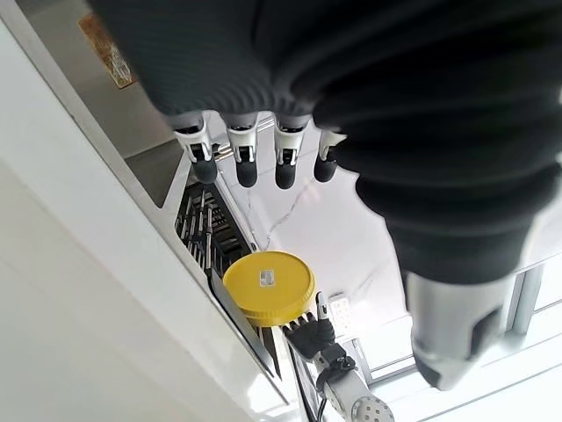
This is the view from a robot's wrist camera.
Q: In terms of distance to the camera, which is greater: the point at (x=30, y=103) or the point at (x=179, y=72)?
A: the point at (x=30, y=103)
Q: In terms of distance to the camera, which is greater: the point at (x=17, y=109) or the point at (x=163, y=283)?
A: the point at (x=163, y=283)
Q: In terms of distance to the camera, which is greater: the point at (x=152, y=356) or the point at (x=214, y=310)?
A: the point at (x=214, y=310)
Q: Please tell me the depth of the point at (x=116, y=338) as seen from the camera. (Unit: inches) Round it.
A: ~8 inches
